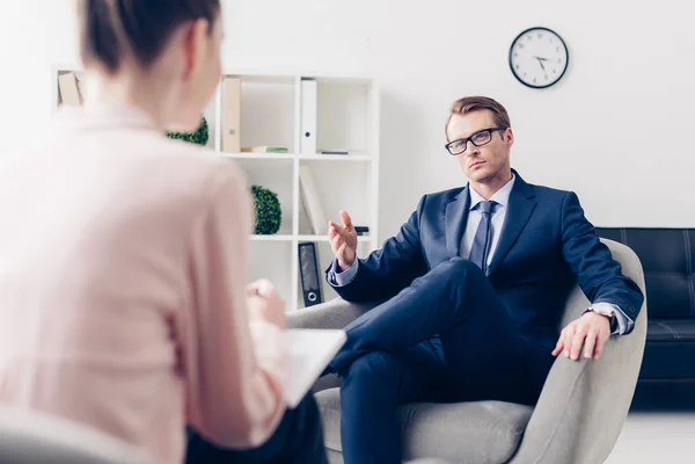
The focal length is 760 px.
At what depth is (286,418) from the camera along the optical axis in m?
1.05

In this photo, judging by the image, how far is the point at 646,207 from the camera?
151 inches

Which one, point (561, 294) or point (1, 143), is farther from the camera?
point (1, 143)

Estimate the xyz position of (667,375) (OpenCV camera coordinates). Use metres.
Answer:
(1.31, 0.59, 3.09)

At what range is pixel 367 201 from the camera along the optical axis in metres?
3.72

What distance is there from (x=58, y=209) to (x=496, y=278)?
1643mm

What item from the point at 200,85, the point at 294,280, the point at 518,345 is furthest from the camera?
the point at 294,280

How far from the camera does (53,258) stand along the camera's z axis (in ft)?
2.32

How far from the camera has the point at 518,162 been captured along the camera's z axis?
12.4ft

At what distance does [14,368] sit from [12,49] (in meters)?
3.37

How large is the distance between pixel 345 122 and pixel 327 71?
357mm

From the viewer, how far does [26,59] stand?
3650 mm

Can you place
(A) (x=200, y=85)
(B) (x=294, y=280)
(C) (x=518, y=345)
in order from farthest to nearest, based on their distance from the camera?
1. (B) (x=294, y=280)
2. (C) (x=518, y=345)
3. (A) (x=200, y=85)

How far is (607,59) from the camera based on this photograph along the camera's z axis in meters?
3.81

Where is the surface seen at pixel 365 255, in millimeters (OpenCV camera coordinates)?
(87, 115, 3645)

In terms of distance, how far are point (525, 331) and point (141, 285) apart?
5.04 feet

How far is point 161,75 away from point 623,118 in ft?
11.2

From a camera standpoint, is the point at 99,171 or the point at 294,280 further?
the point at 294,280

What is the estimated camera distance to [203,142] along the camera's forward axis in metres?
3.53

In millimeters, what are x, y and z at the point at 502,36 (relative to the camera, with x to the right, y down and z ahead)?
(773, -976, 3775)

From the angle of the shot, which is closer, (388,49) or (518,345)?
(518,345)

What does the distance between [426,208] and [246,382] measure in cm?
170

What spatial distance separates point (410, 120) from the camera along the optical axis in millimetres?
3750
